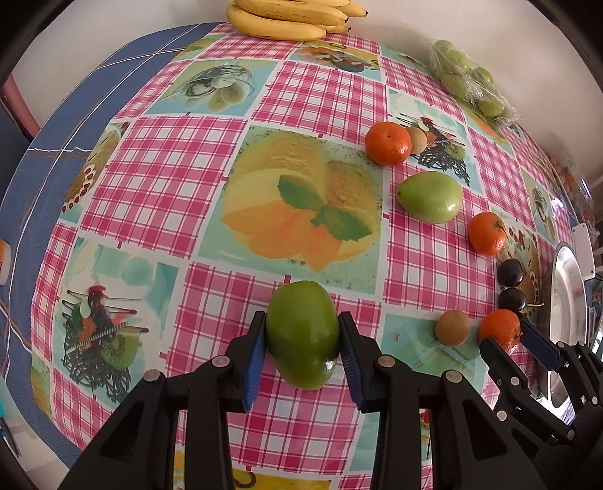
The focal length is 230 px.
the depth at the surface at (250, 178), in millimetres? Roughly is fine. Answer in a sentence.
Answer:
The z-distance from the camera to the surface at (250, 178) is 153 millimeters.
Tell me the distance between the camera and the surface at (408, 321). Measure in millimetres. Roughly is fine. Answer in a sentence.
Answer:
Seen from the camera, the surface at (408, 321) lies at a depth of 138 millimeters.
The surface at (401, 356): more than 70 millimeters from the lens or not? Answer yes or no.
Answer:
Yes
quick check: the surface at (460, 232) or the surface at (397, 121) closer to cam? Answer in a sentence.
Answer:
Measured from the camera, the closer of the surface at (460, 232) and the surface at (397, 121) is the surface at (460, 232).
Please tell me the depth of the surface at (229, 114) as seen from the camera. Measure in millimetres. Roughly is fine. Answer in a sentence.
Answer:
The range from the camera to the surface at (229, 114) is 168 millimeters.
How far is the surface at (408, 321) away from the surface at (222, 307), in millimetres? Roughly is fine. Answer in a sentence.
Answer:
Taking depth into account, the surface at (408, 321) and the surface at (222, 307) are 119 millimeters apart.
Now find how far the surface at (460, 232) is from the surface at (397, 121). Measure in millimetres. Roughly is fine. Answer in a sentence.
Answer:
The estimated distance from the surface at (460, 232) to the surface at (397, 121) is 126 millimeters.
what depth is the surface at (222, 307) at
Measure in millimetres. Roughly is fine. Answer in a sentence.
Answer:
Measured from the camera, the surface at (222, 307) is 128 millimeters away.
